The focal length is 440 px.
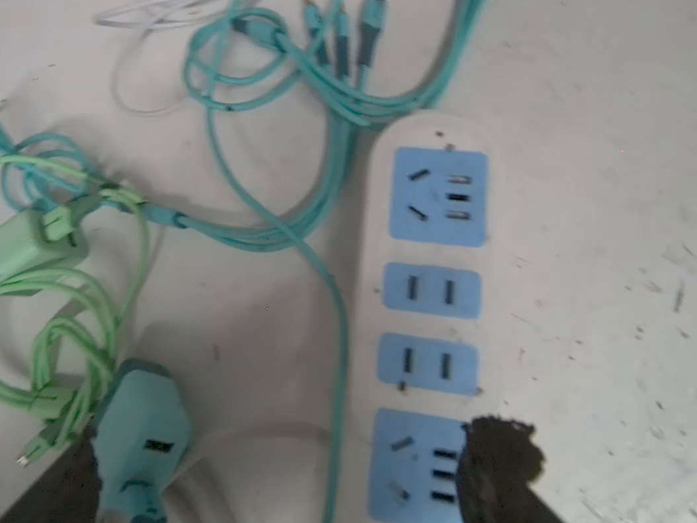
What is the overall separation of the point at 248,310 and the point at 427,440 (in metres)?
0.10

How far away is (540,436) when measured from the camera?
0.19 meters

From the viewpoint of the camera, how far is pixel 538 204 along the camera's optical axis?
199 mm

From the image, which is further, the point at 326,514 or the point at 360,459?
the point at 326,514

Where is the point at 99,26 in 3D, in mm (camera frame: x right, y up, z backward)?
(-163, 144, -254)

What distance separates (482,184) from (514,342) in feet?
0.20

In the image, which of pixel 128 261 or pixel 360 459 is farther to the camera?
pixel 128 261

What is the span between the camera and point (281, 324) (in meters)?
0.21

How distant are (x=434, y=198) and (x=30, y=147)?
0.26 meters

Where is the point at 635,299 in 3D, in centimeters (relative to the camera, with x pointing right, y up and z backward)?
(10.4, -1.1, -19.0)

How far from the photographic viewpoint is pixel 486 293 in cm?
17.2

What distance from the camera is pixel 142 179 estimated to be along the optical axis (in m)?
0.24

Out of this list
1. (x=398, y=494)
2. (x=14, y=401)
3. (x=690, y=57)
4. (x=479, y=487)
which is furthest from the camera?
(x=14, y=401)

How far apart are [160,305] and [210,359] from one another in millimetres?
40

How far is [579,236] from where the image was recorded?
0.20 m

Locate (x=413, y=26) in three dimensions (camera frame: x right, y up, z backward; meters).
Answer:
(0.031, 0.108, -0.215)

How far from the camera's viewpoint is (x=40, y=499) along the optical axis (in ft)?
0.24

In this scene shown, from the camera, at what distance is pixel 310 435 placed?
0.21 m

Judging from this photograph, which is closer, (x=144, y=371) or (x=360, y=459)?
(x=360, y=459)

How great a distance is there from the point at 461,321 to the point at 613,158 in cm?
9.1

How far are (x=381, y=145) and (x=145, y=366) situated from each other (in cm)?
13.9

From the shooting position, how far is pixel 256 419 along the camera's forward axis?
0.21m

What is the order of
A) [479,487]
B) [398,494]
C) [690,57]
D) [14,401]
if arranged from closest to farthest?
[479,487]
[398,494]
[690,57]
[14,401]
